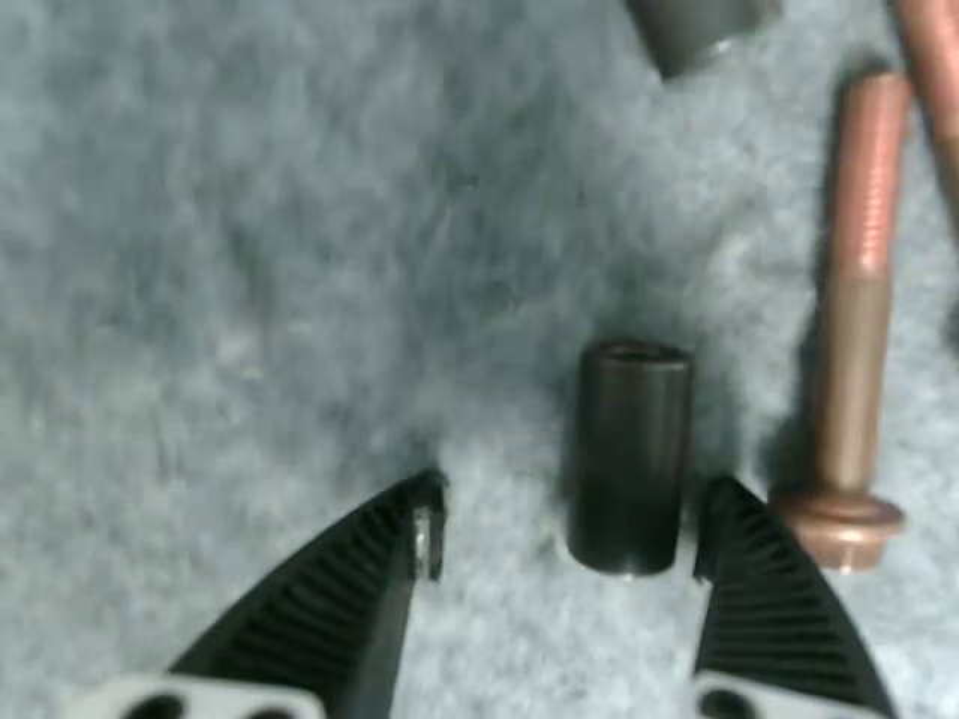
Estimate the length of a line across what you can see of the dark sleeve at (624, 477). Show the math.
Real span ≈ 3.6 cm
Opposite edges: (614, 575), (639, 341)
Span in the image = √((639 - 614)² + (575 - 341)²) = 235 px
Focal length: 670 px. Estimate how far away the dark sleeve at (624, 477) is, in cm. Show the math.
Distance from the camera = focal length · real span / span in the image = 670 · 3.6 / 235 = 10.3 cm
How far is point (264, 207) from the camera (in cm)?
10.4
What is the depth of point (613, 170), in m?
0.103
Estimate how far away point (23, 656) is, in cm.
12.1
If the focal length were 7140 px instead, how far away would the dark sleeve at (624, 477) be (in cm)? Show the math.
Distance from the camera = focal length · real span / span in the image = 7140 · 3.6 / 235 = 109.4 cm
